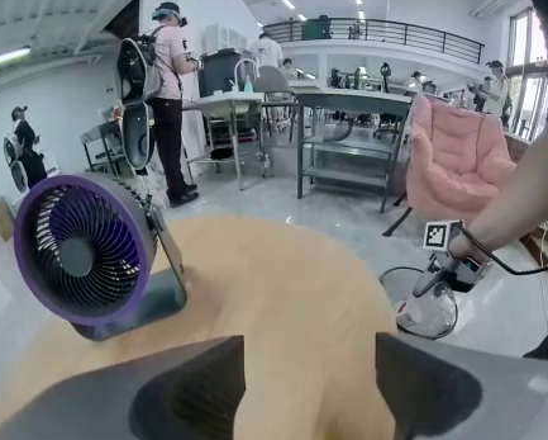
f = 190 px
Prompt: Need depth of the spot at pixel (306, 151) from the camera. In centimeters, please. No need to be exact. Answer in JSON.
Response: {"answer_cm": 169}

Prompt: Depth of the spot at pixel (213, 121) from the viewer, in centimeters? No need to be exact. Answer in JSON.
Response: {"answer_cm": 203}

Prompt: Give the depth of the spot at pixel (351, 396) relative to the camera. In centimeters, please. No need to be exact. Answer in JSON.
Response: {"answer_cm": 12}

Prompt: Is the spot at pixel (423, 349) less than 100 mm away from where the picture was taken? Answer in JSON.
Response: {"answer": true}

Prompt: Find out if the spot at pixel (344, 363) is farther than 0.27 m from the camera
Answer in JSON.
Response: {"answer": false}

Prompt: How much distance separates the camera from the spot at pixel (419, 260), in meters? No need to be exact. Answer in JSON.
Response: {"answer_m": 0.82}

